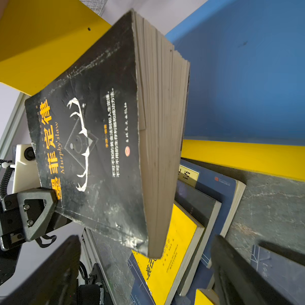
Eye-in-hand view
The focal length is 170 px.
Figure out whether the black book at (93, 148) lies left or right of the hand. -> left
Along the gripper's pointing direction, how far is the fingertip plane from the black book at (93, 148)? No need to be exact. -> 7 cm
Vertically, in the gripper's view, how far is the black book at (93, 148) from the jaws' center line? No need to be exact. -> 2 cm up
